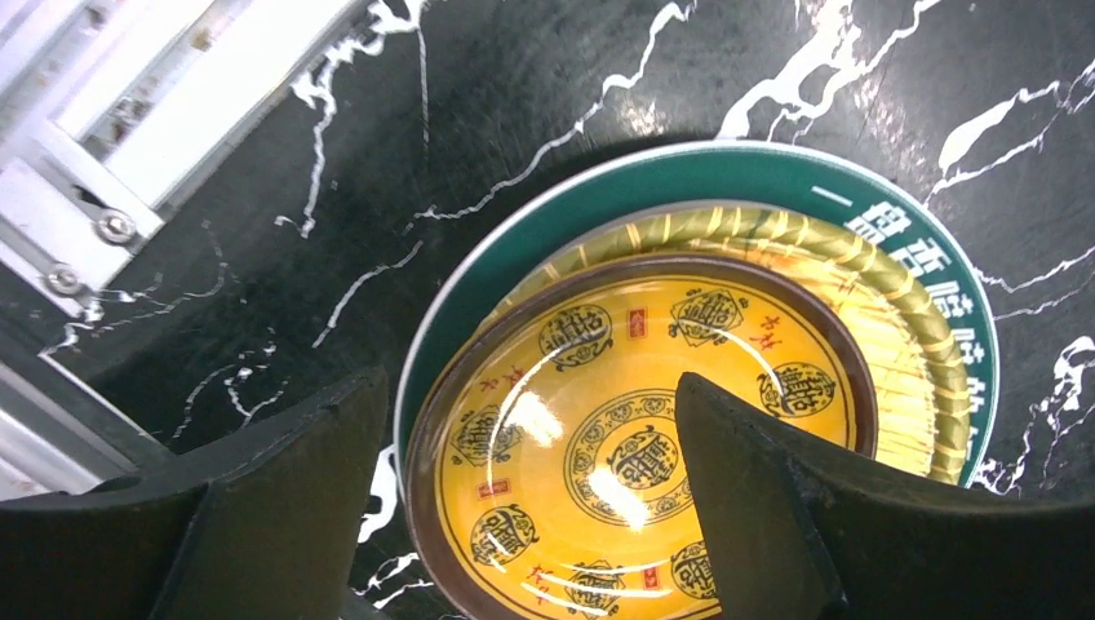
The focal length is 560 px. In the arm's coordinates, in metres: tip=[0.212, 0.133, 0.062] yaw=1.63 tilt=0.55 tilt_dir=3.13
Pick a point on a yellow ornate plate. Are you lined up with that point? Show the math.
Yellow ornate plate: pixel (553, 513)
Where the gripper would land: (526, 357)
Offset right in the image ≈ 0.009 m
Offset up in the image ≈ -0.061 m
Image right, in the arm's axes = (cos(yaw), sin(yaw)) = (cos(1.63), sin(1.63)) = (-0.059, 0.998)
Image up, in the arm's axes = (-sin(yaw), cos(yaw)) = (-0.998, -0.059)
Move = offset right * image right + offset up * image up = 0.009 * (-0.059, 0.998) + (-0.061) * (-0.998, -0.059) = (0.060, 0.013) m
Target = tip + move = (0.212, 0.133) + (0.060, 0.013) = (0.272, 0.146) m
Length of the move = sqrt(0.060^2 + 0.013^2) = 0.061 m
Lined up (within 0.02 m)? 0.061 >= 0.02, so no
